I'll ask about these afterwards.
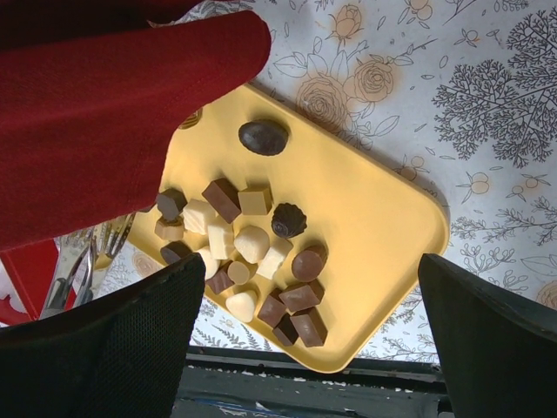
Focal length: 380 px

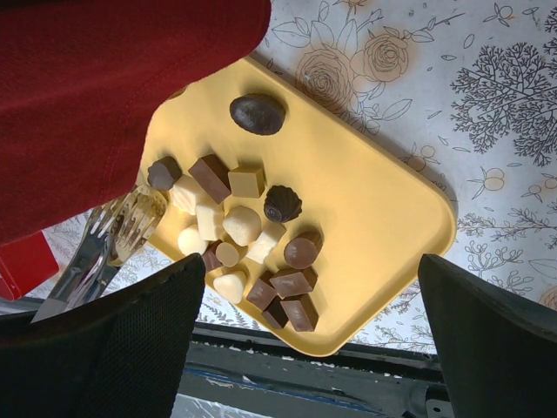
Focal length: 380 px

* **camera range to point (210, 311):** 42.4 cm
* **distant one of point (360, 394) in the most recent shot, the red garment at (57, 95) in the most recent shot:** point (360, 394) in the most recent shot
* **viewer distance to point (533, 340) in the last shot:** 6.7 cm
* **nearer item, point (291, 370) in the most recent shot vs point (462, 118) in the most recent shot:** point (462, 118) in the most recent shot
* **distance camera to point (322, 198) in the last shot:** 27.6 cm
